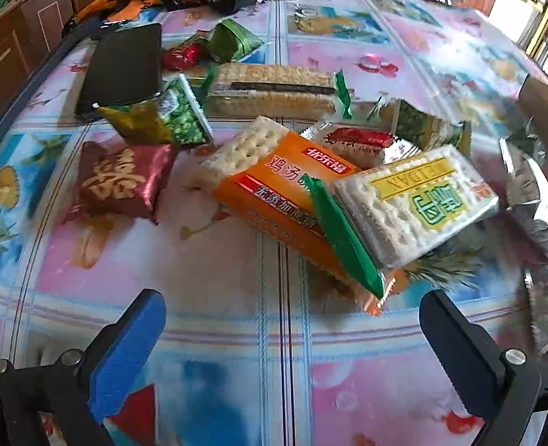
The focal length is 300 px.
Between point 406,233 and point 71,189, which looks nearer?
point 406,233

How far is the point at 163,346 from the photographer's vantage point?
0.126 meters

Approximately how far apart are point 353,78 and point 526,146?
16.6 cm

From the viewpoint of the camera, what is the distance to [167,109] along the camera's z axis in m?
0.153

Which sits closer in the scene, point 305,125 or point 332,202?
point 332,202

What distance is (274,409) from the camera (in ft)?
0.378

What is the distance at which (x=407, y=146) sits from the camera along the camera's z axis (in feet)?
0.559

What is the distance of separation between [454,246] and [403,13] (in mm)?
447

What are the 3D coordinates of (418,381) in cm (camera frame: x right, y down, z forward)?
(6.9, 7.9, 12.2)

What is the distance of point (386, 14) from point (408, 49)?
0.133 meters

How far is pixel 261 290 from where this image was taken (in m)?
0.145

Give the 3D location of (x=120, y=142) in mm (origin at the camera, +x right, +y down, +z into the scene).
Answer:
(-109, -54, 188)

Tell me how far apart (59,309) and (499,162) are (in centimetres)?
33.4

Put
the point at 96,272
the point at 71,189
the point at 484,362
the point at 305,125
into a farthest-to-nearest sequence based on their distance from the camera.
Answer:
1. the point at 305,125
2. the point at 71,189
3. the point at 96,272
4. the point at 484,362

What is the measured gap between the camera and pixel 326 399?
0.388 ft

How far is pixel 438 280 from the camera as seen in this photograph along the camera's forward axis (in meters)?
0.151

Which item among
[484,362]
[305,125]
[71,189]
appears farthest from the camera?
[305,125]

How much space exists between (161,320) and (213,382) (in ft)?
0.123

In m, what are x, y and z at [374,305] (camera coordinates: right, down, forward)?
(0.047, 0.040, 0.134)

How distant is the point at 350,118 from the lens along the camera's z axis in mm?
198

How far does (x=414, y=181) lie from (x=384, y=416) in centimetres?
11.5

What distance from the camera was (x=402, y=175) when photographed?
0.137 m

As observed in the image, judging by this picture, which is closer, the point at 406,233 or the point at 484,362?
the point at 484,362
